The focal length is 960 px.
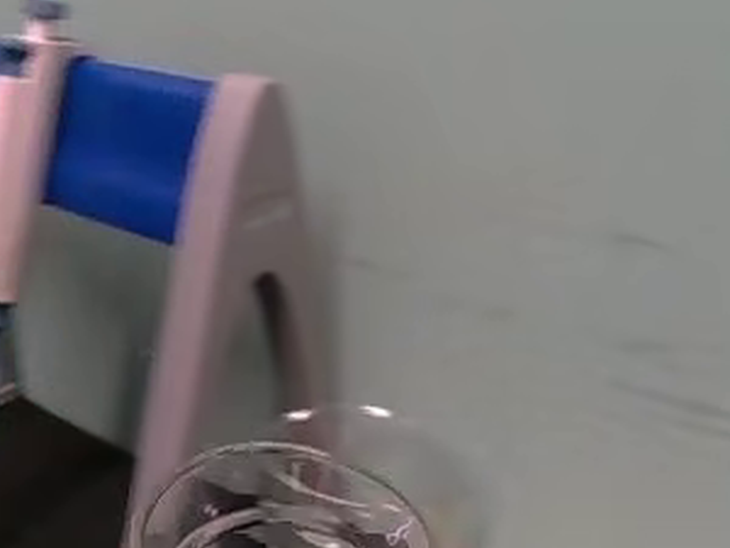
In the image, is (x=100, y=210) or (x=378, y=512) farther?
(x=100, y=210)

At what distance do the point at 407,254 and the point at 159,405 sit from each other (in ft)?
0.461

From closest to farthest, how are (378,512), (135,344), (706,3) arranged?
(378,512) < (706,3) < (135,344)

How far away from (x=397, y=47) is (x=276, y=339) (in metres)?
0.142

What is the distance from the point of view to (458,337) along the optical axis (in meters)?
0.452

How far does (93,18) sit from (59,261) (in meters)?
0.164

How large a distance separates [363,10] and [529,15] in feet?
0.258

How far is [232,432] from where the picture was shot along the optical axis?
1.841 ft

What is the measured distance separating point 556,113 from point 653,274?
7.4 centimetres

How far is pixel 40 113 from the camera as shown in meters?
0.405

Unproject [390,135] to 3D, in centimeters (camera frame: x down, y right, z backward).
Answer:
(-6.3, 1.1, -44.4)

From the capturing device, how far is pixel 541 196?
41.1cm

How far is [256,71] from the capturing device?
1.567 ft

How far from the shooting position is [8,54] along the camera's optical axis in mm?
396

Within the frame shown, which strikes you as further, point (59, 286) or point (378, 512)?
point (59, 286)

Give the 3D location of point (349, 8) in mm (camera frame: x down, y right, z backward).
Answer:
(-121, -8, -439)

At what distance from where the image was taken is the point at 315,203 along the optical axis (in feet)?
1.572

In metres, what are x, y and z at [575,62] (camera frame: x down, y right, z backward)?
(-0.083, 0.081, -0.389)

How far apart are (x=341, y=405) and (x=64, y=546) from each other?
186 mm

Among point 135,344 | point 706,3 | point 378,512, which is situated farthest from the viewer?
point 135,344

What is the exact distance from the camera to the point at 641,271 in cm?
39.6

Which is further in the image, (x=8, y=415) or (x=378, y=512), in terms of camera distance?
(x=8, y=415)

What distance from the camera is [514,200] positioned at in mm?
419
